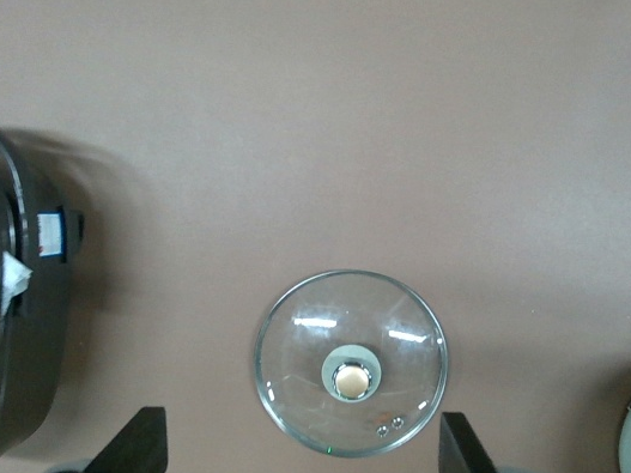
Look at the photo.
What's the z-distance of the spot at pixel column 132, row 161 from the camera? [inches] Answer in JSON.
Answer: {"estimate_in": 22.8}
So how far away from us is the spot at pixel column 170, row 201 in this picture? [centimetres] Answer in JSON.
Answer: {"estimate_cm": 58.0}
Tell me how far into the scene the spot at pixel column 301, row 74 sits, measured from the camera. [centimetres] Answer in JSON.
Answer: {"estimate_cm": 56.6}
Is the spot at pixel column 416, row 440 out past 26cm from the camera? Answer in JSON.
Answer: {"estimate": true}
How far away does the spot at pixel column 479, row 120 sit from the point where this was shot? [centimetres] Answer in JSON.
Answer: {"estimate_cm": 55.6}
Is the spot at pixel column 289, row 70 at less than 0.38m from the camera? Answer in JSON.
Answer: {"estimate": false}
